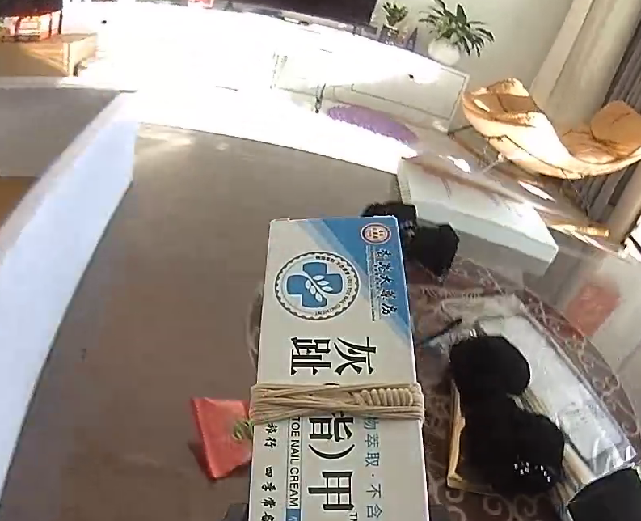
The estimated depth of point <420, 92> from the camera is 277.7 centimeters.
When point <291, 206> and point <239, 459> are compared by distance to the camera, the closer is point <239, 459>.
distance from point <291, 206> to point <239, 459> is roughly 28.5 centimeters
Seen from the camera, point <571, 97> lies at a depth of 249.0 centimeters.
The distance between the lens and point <270, 36> is 258.3 centimeters.
From where the picture was taken, point <234, 307> is about 33.6 centimeters away.
